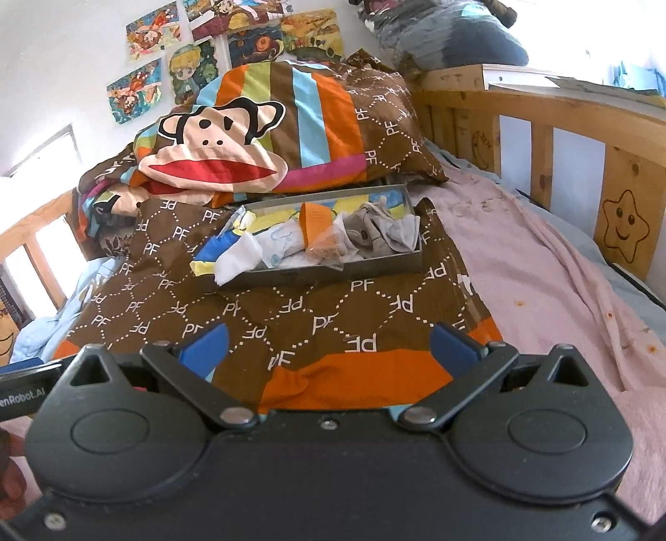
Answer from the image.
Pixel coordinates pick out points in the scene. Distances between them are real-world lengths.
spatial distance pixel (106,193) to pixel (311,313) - 541 millimetres
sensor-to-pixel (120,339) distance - 329 millimetres
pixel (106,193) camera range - 530 millimetres
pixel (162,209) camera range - 523 millimetres
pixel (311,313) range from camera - 336 millimetres
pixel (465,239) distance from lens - 396 millimetres
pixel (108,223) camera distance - 559 millimetres
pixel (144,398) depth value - 55 millimetres
